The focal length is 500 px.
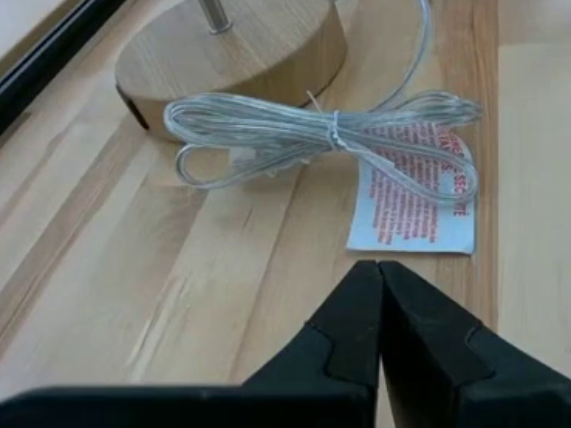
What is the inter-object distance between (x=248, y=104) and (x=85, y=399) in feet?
0.647

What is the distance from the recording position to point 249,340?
0.191 meters

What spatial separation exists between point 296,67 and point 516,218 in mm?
134

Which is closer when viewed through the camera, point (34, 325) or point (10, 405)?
point (10, 405)

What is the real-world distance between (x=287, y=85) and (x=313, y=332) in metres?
0.205

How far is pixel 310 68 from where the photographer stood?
0.264 meters

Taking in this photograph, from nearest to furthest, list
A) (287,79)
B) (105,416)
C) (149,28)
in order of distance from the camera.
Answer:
(105,416) < (287,79) < (149,28)

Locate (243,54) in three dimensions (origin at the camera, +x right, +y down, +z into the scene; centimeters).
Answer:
(-2.2, -8.5, 26.7)

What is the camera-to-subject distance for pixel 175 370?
194mm

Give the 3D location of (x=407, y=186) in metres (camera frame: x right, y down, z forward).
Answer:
(0.051, -0.012, 0.206)

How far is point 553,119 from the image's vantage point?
213mm

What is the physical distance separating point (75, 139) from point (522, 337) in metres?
0.284

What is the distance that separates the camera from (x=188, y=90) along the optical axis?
0.851 ft

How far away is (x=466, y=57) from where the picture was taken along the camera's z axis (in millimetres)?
261

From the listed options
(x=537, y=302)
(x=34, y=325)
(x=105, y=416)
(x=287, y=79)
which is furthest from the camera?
(x=287, y=79)

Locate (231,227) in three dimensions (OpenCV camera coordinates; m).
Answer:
(-0.024, 0.006, 0.233)

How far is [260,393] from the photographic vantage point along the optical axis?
35 millimetres

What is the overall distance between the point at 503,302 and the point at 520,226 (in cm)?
3.4

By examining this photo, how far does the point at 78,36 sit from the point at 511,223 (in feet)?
1.268

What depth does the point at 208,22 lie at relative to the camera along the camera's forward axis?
1.005 ft

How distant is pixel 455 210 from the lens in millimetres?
196

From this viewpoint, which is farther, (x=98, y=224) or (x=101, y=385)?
(x=98, y=224)

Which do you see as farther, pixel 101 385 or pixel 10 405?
pixel 101 385
